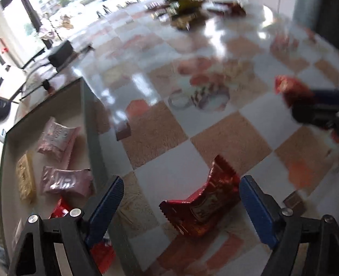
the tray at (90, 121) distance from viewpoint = 7.0in.
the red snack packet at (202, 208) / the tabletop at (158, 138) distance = 3.5in.
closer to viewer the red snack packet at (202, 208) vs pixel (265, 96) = The red snack packet at (202, 208).
